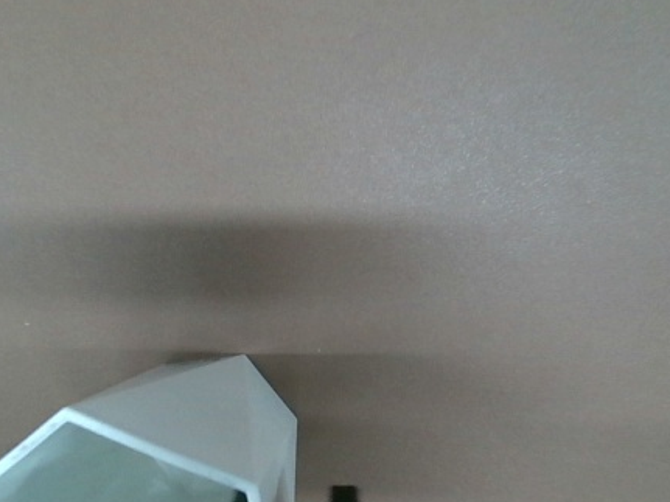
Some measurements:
[request] Camera distance of the spot at pixel (174, 151), in mm?
[reply] 215 mm.
[request] Please tell me the depth of the spot at pixel (663, 454) as seen from the camera. [mm]
[reply] 213 mm.
[request] Tell me how far into the scene the spot at pixel (291, 373) sits, measured from the camera. [mm]
[reply] 219 mm.
[request] Compute the depth of the spot at pixel (484, 420) in camera coordinates. [mm]
[reply] 216 mm.
[request] Between the spot at pixel (568, 89) and the spot at pixel (663, 454), how far is it, in mm?
[reply] 136 mm.
